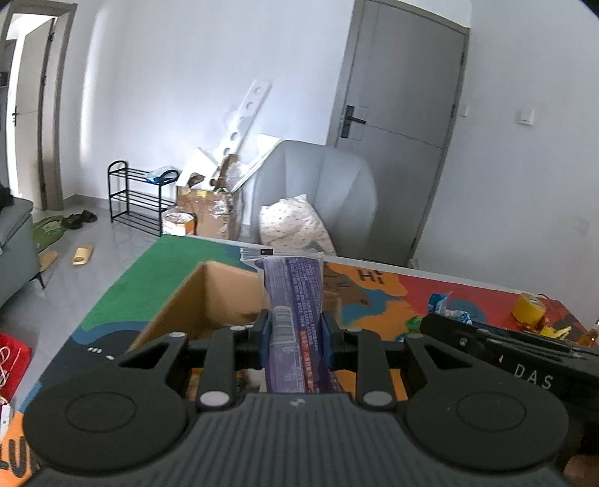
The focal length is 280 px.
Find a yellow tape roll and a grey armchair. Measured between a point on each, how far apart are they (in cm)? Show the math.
Yellow tape roll: at (529, 310), depth ≈ 44.1 cm
Grey armchair: at (337, 183), depth ≈ 106.3 cm
Difference in the image plane ≈ 52.5 cm
Depth difference = 106.3 - 44.1 = 62.2 cm
Total distance = √(difference in the image plane² + depth difference²) = √(52.5² + 62.2²) = 81.4 cm
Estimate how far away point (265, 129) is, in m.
1.790
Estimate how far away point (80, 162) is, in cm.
195.1
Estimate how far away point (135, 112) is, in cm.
175.2
